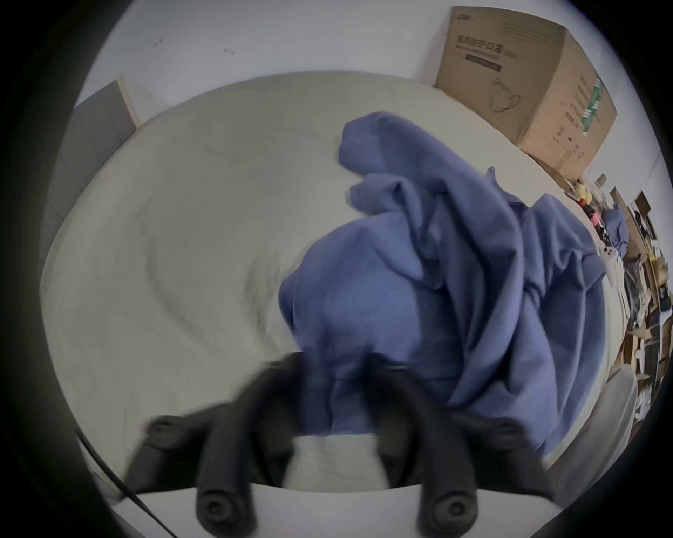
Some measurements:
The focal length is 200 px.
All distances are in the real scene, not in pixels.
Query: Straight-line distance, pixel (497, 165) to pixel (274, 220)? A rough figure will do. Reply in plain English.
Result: That's roughly 37 centimeters.
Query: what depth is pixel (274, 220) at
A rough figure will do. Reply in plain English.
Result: It's 15 centimeters away.
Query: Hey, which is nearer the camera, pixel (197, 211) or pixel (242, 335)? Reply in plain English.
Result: Pixel (242, 335).
